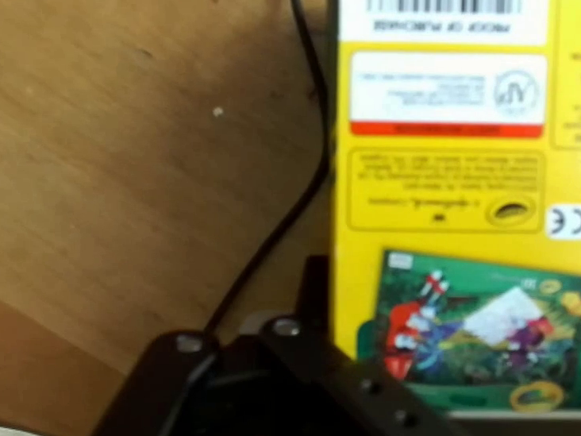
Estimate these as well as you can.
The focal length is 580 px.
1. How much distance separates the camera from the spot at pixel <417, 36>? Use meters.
approximately 0.115 meters
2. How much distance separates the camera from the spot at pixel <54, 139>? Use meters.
approximately 0.188 meters
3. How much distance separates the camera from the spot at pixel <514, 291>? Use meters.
approximately 0.118 meters
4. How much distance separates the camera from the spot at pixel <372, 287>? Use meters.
approximately 0.121 meters
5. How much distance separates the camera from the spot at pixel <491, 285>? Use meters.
approximately 0.119 meters
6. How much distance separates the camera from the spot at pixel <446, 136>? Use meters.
approximately 0.117 meters
